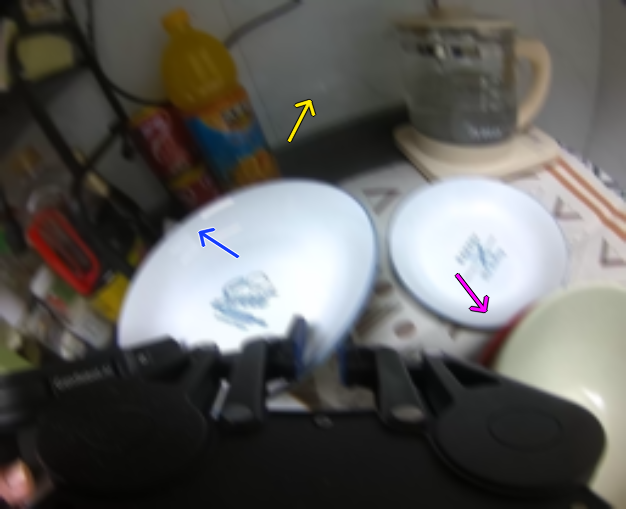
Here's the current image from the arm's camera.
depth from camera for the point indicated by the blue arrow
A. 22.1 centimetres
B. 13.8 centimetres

A. 22.1 centimetres

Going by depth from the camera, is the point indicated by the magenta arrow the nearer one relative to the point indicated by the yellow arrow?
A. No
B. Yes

B. Yes

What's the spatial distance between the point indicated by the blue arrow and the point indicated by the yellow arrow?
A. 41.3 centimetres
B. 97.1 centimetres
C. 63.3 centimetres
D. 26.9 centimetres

D. 26.9 centimetres

